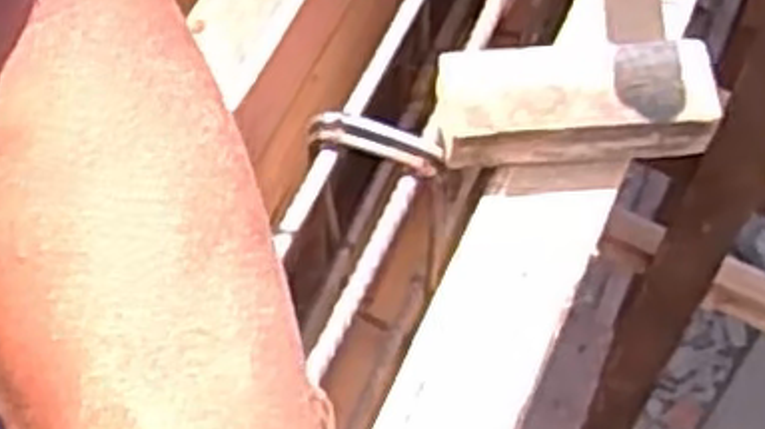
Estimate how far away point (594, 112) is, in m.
0.673
